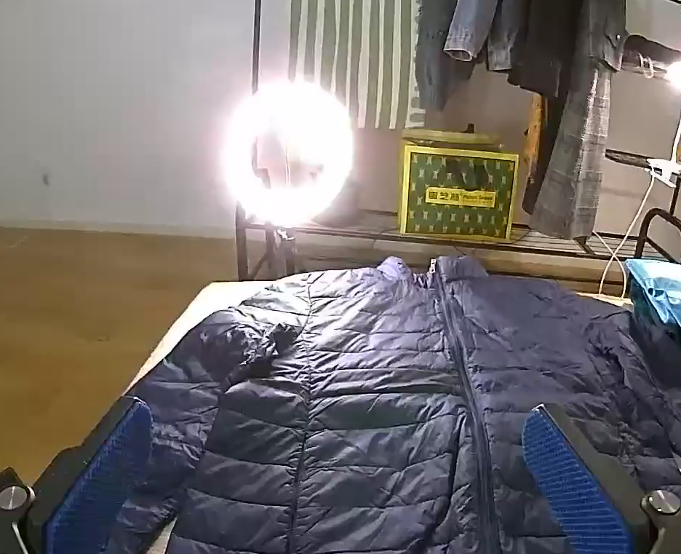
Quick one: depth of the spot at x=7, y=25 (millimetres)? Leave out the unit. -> 1497
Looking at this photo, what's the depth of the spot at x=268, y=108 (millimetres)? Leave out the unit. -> 789
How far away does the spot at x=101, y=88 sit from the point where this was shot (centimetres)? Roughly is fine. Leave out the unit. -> 163
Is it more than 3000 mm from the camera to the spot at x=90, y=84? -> no
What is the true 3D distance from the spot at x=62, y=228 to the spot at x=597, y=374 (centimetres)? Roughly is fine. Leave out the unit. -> 228
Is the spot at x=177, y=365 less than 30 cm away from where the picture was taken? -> no
